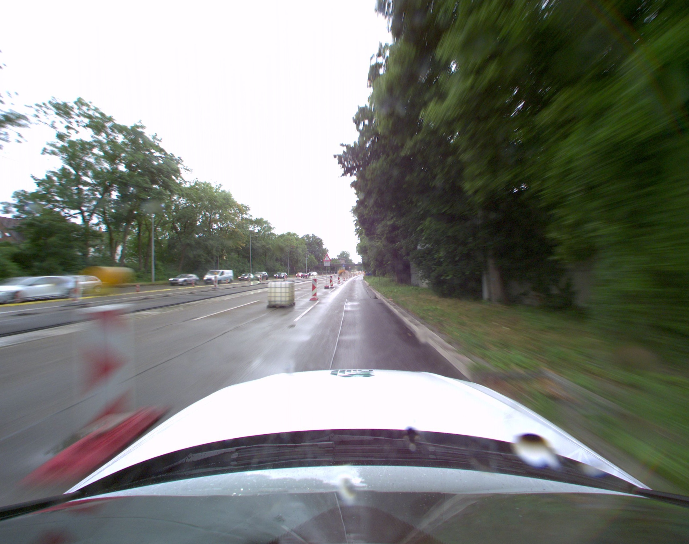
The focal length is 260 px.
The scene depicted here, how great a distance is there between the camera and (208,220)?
47.6 metres

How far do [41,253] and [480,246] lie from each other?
32982mm

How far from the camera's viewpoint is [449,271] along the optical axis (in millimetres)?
9824

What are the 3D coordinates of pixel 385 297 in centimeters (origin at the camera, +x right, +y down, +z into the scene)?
(227, 139, 1452)

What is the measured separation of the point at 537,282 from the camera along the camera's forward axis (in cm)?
909

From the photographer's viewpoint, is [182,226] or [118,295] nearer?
[118,295]

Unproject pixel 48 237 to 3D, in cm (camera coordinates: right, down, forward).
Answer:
(-2487, -287, 2223)

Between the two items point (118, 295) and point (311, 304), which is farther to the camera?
point (118, 295)

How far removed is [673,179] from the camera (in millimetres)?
3274

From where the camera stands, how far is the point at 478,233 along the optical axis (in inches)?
358

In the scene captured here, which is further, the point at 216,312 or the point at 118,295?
the point at 118,295

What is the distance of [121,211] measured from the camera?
32.3 metres

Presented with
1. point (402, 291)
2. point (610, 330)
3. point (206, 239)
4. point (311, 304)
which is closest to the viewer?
point (610, 330)

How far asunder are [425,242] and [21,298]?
20355 millimetres

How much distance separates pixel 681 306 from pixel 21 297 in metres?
23.3

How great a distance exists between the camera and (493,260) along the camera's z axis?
30.9ft

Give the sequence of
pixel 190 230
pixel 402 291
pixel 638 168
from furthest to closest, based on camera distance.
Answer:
pixel 190 230 → pixel 402 291 → pixel 638 168

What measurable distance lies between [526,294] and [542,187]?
18.8ft

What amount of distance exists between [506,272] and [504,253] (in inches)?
29.0

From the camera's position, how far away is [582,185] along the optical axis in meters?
4.45

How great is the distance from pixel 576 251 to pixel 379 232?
1559 centimetres

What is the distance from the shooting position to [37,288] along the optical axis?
49.1 feet

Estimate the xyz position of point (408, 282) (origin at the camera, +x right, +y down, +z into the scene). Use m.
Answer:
(6.10, 1.02, 24.64)
